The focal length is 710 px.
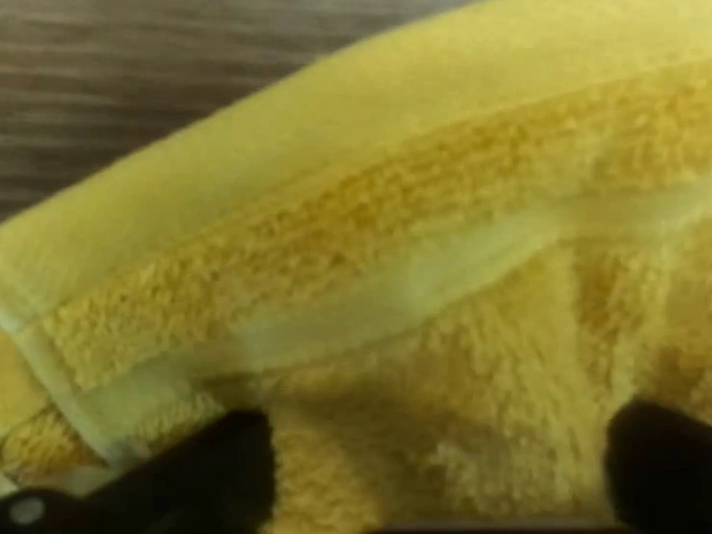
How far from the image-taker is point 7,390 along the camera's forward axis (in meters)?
0.122

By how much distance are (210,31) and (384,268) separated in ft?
0.163

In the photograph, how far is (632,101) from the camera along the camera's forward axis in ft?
0.385

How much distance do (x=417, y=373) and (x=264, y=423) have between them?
0.096 feet

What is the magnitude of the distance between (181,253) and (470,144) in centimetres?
5.1

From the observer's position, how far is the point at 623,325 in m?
0.129

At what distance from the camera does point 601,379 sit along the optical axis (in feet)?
0.430

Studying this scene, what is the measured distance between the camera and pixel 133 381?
122mm

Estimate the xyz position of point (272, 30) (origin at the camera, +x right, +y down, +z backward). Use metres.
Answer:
(-0.014, -0.040, -0.120)

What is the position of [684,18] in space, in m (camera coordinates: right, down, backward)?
(0.051, -0.039, -0.117)

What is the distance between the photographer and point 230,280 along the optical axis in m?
0.120

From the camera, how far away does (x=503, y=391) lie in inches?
5.01

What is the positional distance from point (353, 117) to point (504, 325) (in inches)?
1.77

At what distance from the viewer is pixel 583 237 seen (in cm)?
12.5

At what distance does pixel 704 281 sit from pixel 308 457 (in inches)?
3.02

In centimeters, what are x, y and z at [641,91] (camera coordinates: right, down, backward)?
(4.5, -2.8, -11.7)

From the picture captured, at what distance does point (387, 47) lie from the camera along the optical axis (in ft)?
0.385
